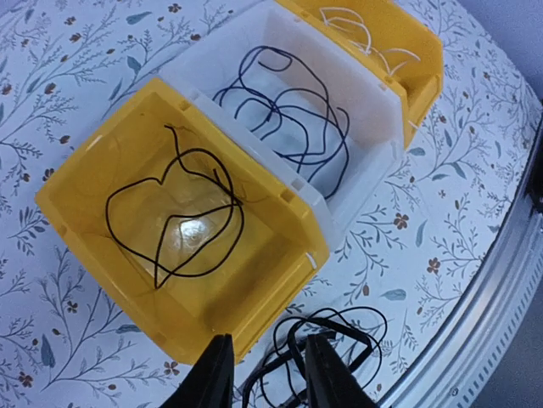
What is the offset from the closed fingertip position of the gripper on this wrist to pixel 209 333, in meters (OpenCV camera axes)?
(-0.047, 0.052, 0.114)

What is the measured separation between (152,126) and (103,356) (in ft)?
0.660

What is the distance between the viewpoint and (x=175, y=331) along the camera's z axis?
0.523 ft

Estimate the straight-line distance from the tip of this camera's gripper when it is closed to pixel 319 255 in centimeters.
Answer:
11.7

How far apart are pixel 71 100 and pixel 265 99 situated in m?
0.204

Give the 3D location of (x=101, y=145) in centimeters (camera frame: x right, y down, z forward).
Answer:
(-11.1, -3.6, 16.7)

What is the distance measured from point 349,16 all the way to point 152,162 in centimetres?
26.2

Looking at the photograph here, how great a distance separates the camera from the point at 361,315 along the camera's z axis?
0.801ft

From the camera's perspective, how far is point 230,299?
0.226 m

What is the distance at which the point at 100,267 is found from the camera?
0.146 m

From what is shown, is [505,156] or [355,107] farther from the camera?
[505,156]

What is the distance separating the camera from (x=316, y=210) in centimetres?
17.8

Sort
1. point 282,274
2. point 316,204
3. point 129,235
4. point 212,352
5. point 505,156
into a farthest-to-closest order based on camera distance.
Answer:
1. point 505,156
2. point 129,235
3. point 282,274
4. point 316,204
5. point 212,352

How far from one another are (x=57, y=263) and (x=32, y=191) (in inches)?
2.99

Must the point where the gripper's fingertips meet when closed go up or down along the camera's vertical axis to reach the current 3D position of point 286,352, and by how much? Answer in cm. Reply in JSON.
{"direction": "down", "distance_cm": 7.6}

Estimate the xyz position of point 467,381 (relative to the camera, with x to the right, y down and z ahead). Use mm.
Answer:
(238, 217, 243)

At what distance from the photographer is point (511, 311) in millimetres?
272

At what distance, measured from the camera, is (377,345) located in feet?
0.780

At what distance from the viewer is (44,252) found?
209 millimetres

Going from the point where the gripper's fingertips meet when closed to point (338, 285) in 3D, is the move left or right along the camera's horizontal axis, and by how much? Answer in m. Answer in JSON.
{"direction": "right", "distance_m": 0.062}

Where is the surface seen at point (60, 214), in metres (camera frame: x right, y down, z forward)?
(-0.130, 0.009, 0.148)

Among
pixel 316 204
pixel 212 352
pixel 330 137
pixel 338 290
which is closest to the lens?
pixel 212 352

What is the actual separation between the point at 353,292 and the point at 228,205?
13.7 cm

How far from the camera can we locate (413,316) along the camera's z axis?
25.2 centimetres

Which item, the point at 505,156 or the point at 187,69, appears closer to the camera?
the point at 187,69

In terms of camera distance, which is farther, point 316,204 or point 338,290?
point 338,290

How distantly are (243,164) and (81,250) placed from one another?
113 millimetres
